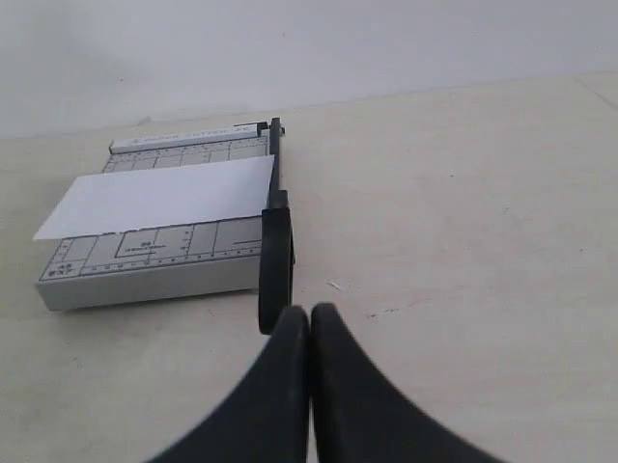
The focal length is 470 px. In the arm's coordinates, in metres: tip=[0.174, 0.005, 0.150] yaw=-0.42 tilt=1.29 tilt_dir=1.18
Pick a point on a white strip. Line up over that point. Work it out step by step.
White strip: pixel (151, 198)
Going straight down, the gripper lands: below the picture
Gap right in the picture ~ -0.153 m
Gap up in the picture ~ 0.284 m
Picture right, in the arm's axes = (cos(yaw), sin(yaw)) = (cos(-0.42), sin(-0.42)) = (0.913, -0.408)
Picture up, in the arm's axes = (-sin(yaw), cos(yaw)) = (0.408, 0.913)
Move = gap right * picture right + gap up * picture up = -0.153 * (0.913, -0.408) + 0.284 * (0.408, 0.913) = (-0.024, 0.322) m
New position = tip + move = (0.174, 0.005) + (-0.024, 0.322) = (0.150, 0.327) m
Distance to move = sqrt((-0.024)**2 + 0.322**2) = 0.323 m
Lined up to begin with (within 0.02 m)? 0.323 >= 0.02, so no
